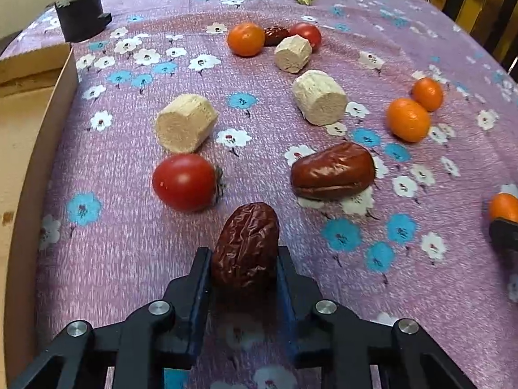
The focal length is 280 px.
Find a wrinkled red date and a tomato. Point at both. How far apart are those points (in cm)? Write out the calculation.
Wrinkled red date: pixel (246, 249), depth ≈ 10.6 cm
Tomato: pixel (183, 180), depth ≈ 12.6 cm
Offset in the image plane ≈ 3.9 cm
Depth offset = 12.6 − 10.6 = 2.0 cm
Distance = √(offset in the image plane² + depth offset²) = √(3.9² + 2.0²) = 4.4 cm
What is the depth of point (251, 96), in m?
0.197
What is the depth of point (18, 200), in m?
0.099
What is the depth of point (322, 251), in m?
0.134
